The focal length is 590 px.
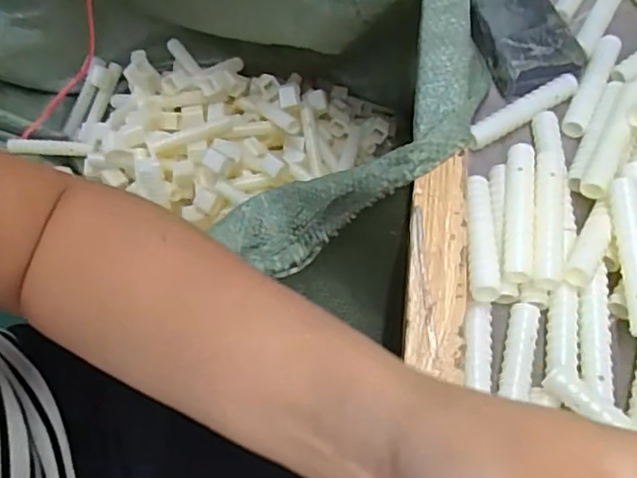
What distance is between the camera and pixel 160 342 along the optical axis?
23.3cm

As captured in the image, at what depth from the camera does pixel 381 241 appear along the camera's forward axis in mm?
376

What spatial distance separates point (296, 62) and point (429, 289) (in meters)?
0.51

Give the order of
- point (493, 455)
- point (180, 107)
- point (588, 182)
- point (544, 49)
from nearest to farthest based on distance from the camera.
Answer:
point (493, 455) < point (588, 182) < point (544, 49) < point (180, 107)

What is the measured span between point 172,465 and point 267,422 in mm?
238

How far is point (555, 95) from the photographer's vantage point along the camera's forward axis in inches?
13.90

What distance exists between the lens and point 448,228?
0.979ft

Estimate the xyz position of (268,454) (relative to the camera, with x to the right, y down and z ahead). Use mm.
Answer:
(-18, 80, 218)

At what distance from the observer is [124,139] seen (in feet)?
1.84

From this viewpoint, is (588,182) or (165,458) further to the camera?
(165,458)

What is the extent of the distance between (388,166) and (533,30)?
5.34 inches

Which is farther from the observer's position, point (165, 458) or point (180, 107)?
point (180, 107)

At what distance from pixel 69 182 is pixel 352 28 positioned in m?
0.27

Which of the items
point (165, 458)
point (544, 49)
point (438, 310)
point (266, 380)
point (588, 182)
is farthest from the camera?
point (165, 458)

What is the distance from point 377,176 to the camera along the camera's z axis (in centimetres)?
32.6

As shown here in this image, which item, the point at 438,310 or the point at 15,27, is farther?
the point at 15,27

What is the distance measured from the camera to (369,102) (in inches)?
28.44

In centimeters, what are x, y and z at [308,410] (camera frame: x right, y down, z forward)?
(-0.3, 5.6, 19.2)

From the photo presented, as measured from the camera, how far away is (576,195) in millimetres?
328

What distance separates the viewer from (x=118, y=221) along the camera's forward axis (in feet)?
0.89

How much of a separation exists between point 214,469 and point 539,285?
26.3 centimetres

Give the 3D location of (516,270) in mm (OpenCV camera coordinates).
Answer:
(97, 16, 285)

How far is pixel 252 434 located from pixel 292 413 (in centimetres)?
2.6
